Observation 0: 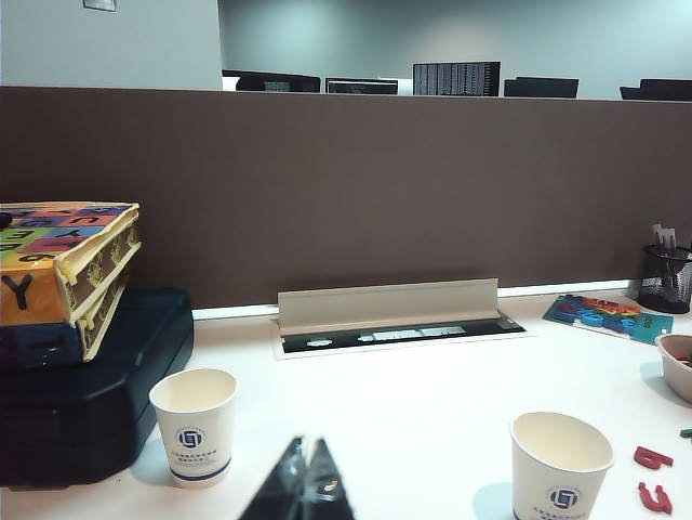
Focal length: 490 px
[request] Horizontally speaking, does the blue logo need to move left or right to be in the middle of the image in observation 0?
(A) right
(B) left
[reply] B
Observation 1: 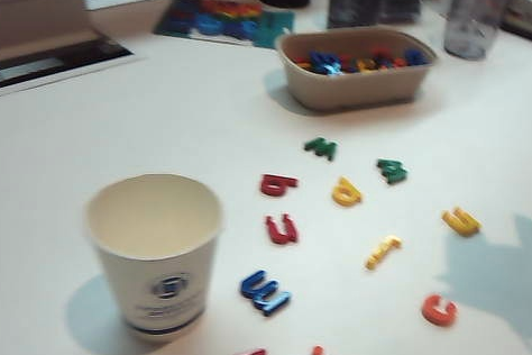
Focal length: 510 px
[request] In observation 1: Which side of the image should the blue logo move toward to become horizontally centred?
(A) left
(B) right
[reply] B
